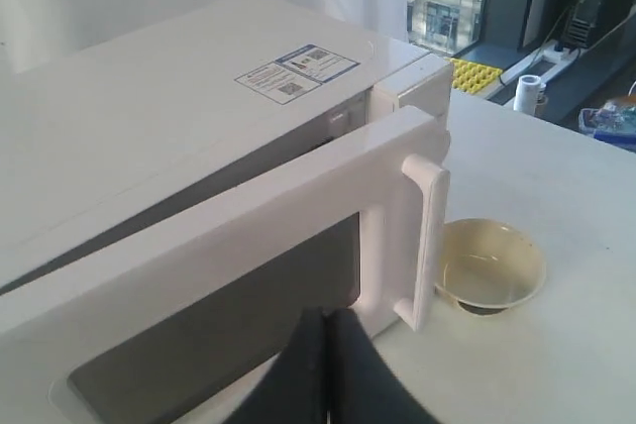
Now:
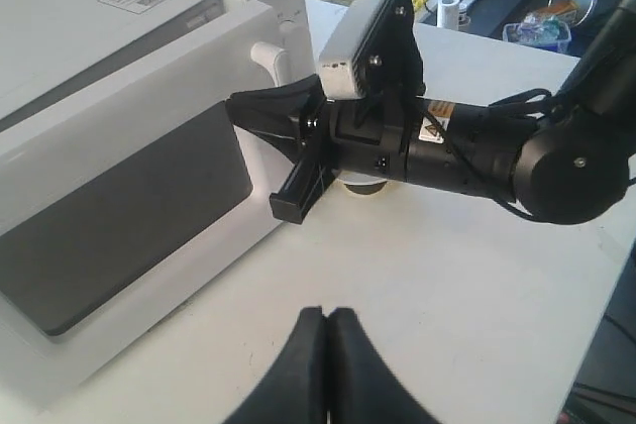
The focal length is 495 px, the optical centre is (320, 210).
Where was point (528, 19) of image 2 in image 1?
[607, 106]
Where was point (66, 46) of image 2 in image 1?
[203, 132]
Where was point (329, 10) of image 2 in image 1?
hidden
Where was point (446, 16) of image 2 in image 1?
[525, 95]
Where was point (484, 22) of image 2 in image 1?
[558, 103]
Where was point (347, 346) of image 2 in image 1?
on the gripper
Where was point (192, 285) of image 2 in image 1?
hidden
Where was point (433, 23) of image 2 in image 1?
[506, 99]
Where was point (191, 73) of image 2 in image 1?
[340, 184]
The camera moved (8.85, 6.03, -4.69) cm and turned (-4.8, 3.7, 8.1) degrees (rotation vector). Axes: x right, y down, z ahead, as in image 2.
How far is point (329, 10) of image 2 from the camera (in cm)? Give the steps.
Match in image 1: hidden, so can't triangulate
Depth: about 102.3 cm
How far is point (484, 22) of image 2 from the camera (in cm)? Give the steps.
Match in image 1: (558, 103)
Lens distortion: small
With the camera's turn undone = (558, 103) rotated by (4.8, -3.7, -8.1) degrees = (505, 32)
Shift in x = 505 - 484 = 21 px
Pixels from centre = 505 - 320 = 185 px
Depth = (focal length * move right - pixels from centre * move ahead) / shift = (495 * 8.85 - 185 * (-4.69)) / 21 = (4380.75 - (-867.65)) / 21 = 5248.4 / 21 = 249.9 cm
